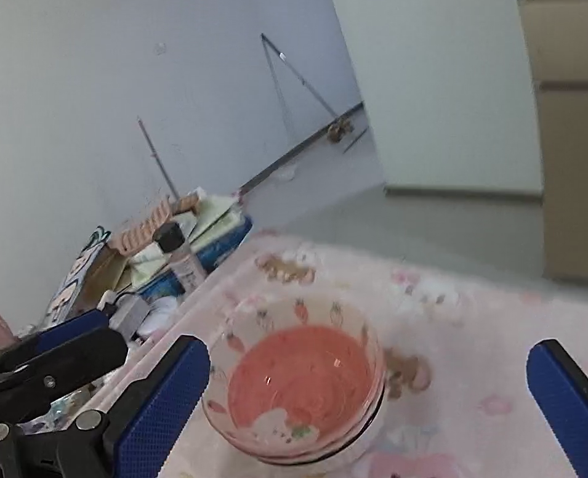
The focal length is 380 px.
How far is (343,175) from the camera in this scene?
8.260ft

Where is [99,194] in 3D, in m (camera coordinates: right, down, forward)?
(-1.228, -0.264, 2.134)

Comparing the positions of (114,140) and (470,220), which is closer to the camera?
(470,220)

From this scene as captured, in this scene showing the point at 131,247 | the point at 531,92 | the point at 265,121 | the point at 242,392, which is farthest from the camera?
the point at 265,121

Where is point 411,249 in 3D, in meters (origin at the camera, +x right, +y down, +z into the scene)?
(0.511, 0.048, 1.600)

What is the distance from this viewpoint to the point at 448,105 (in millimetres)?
1517

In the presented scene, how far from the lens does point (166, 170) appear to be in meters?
2.419

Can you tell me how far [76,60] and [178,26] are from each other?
2.502 feet

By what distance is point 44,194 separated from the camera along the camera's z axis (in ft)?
6.192

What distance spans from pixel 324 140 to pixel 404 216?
5.456 feet

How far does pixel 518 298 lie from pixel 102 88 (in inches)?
95.93

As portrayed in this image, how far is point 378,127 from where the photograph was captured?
72.71 inches

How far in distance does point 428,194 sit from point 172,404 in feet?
6.507

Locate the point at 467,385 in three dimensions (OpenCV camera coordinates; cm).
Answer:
(12.8, 11.4, 25.1)

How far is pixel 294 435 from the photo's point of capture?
0.239 metres

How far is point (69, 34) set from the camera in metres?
1.773

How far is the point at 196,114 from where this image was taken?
2496 millimetres

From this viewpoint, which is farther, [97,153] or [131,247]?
[97,153]

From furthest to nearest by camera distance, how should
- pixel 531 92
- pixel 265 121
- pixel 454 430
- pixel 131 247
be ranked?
pixel 265 121 > pixel 531 92 > pixel 131 247 > pixel 454 430

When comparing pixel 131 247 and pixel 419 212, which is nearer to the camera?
pixel 131 247

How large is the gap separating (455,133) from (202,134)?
67.86 inches

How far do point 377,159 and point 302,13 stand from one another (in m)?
1.568

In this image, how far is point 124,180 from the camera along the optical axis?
87.81 inches
